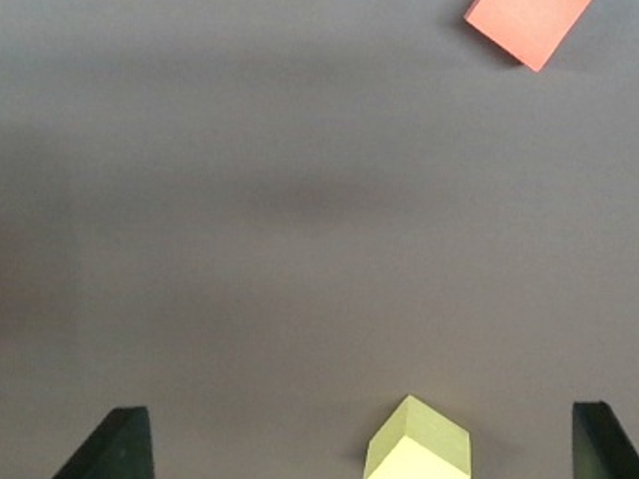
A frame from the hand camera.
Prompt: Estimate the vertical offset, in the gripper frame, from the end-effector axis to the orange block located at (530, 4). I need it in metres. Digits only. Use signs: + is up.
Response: 0.122

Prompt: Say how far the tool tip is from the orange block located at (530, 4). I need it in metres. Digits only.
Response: 0.357

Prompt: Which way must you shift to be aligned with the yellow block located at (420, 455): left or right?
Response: right

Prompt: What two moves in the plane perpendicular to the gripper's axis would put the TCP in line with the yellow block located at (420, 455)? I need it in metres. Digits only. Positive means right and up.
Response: [0.021, -0.215]

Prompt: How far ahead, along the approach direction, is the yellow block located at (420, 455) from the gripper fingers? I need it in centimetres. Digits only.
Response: 36.2

